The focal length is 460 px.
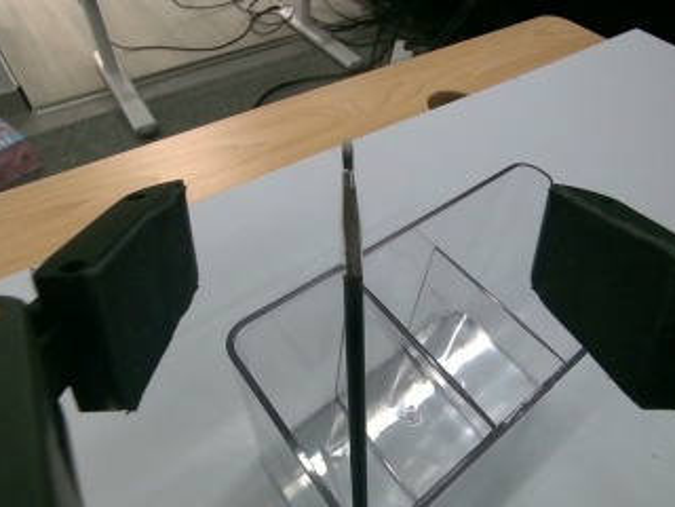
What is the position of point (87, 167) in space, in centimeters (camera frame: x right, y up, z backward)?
(-18.3, 6.3, -33.5)

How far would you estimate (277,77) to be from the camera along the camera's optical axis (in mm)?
1619

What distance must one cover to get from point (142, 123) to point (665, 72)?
50.35 inches

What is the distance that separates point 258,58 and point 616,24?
1151mm

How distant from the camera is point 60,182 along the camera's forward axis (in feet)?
1.062

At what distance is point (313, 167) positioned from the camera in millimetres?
320

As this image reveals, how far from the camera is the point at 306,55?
1.725m

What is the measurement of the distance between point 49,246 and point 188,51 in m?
1.632

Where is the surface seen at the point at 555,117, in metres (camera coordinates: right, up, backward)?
(0.180, 0.112, -0.374)

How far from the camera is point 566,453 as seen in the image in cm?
20.5

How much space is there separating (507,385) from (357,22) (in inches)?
77.15

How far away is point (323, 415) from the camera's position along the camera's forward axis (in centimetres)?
20.6

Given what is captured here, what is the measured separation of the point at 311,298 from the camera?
134mm

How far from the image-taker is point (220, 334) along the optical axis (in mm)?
233

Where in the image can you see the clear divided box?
(481, 349)

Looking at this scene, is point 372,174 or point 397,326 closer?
point 397,326

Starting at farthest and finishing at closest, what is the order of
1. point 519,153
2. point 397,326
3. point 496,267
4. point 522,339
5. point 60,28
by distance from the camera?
point 60,28 → point 519,153 → point 496,267 → point 522,339 → point 397,326

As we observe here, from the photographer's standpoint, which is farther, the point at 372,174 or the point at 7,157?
the point at 7,157
